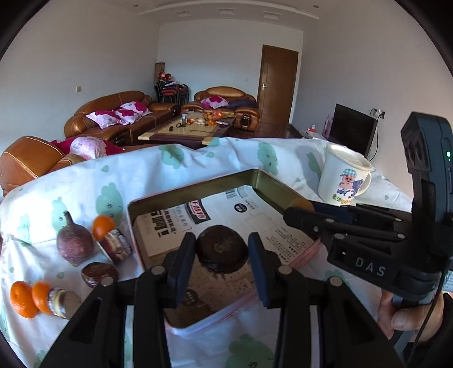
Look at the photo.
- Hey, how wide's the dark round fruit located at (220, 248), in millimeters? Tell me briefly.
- 36 millimeters or so.
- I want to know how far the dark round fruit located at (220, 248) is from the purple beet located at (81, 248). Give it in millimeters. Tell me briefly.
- Close to 160 millimeters.
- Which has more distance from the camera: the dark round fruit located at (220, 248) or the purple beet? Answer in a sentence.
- I think the purple beet.
